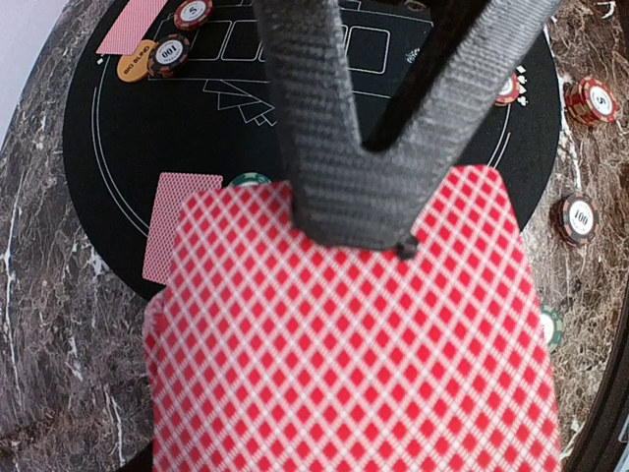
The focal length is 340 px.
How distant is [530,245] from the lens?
0.708 ft

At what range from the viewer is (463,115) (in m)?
0.046

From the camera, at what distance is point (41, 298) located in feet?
0.890

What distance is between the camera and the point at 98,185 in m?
0.267

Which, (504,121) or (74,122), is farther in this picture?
(74,122)

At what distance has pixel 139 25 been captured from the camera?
27.7cm

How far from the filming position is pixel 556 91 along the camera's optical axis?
8.58 inches

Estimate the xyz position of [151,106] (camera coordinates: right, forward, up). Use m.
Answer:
(-0.138, 0.265, 0.117)

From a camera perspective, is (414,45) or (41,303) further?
(41,303)

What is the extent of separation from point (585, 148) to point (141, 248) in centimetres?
38.6

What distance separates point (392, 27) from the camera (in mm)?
241

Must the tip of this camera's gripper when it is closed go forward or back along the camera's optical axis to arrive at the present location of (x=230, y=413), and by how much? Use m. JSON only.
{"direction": "back", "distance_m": 0.043}

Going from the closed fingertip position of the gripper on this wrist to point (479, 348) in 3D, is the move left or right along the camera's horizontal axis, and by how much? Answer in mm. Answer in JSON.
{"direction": "right", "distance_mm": 26}

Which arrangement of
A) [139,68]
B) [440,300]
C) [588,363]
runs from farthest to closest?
1. [139,68]
2. [588,363]
3. [440,300]

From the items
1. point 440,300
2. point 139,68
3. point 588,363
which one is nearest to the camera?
point 440,300

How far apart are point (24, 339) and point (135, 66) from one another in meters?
0.317

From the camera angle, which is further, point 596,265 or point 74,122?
point 74,122

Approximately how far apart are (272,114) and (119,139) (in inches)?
5.76

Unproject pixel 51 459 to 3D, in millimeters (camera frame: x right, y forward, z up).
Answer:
(-303, 259, -265)

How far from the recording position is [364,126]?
0.780 feet

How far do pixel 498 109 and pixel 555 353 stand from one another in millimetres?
199

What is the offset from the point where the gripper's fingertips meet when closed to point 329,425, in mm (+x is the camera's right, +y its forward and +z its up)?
(1, -46, 25)

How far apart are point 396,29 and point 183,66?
0.190m

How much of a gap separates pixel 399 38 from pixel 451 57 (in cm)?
24.8

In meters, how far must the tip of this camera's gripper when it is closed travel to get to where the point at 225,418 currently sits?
0.052

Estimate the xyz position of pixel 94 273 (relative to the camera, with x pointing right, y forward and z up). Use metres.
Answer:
(-0.191, 0.263, -0.033)

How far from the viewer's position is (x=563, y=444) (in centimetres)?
19.4
